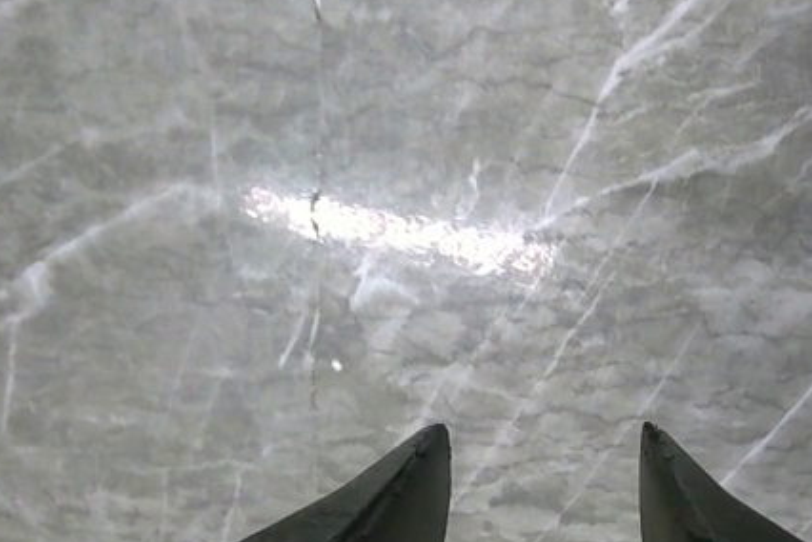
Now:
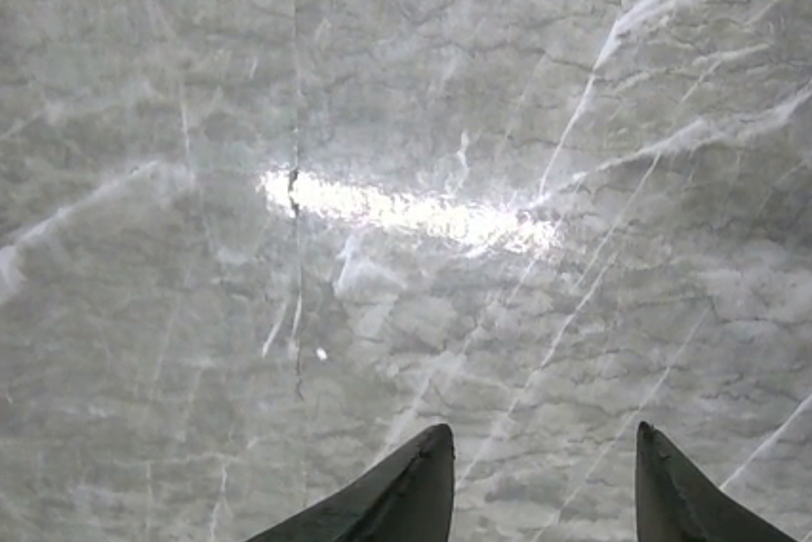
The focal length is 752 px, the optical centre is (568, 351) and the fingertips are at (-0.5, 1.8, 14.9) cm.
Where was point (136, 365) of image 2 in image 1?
[157, 375]
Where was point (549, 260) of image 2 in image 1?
[554, 278]
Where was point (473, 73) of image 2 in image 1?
[485, 105]
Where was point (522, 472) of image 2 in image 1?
[525, 478]
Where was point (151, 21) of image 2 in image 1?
[186, 55]
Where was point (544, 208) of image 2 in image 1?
[549, 230]
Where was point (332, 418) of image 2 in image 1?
[344, 427]
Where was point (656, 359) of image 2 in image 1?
[652, 371]
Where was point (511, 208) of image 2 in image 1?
[518, 230]
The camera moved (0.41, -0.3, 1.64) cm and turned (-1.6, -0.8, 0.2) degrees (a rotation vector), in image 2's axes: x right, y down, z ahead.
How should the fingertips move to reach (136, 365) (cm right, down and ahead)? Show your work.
In image 1: (157, 375)
Lens distortion: small
With the camera's turn undone = (157, 375) rotated by (1.6, 0.8, -0.2) degrees = (171, 355)
Parallax in x = 171 − 136 = 35 px
Pixels from centre = 171 − 568 = -397 px
Depth = (focal length × move right − pixels from centre × move ahead) ÷ parallax = (752 × 0.41 − (-397) × 1.64) ÷ 35 = (308.32 − (-651.08)) ÷ 35 = 959.4 ÷ 35 = 27.4 cm
Right of the camera ≈ -15.9 cm
Down from the camera ≈ 0.5 cm
From the fingertips = (right, down, depth) − fingertips = (-15.9, 0.5, 27.4) − (-0.5, 1.8, 14.9) = (-15.4, -1.3, 12.5) cm
If I closed now, would that point be between the fingertips? no
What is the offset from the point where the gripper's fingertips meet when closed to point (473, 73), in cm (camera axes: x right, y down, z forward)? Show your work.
In image 1: (485, 105)
Lens distortion: small
With the camera's turn undone = (485, 105) rotated by (1.6, 0.8, -0.2) degrees = (494, 82)
Parallax in x = 494 − 473 = 21 px
Pixels from centre = 494 − 568 = -74 px
Depth = (focal length × move right − pixels from centre × move ahead) ÷ parallax = (752 × 0.41 − (-74) × 1.64) ÷ 21 = (308.32 − (-121.36)) ÷ 21 = 429.68 ÷ 21 = 20.5 cm
Right of the camera = (x − centre x) × depth ÷ focal length = (473 − 568) × 20.5 ÷ 752 = -2.6 cm
Down from the camera = (y − centre y) × depth ÷ focal length = (73 − 351) × 20.5 ÷ 752 = -7.6 cm
From the fingertips = (right, down, depth) − fingertips = (-2.6, -7.6, 20.5) − (-0.5, 1.8, 14.9) = (-2.1, -9.4, 5.6) cm
If I closed now, would that point be between the fingertips? no
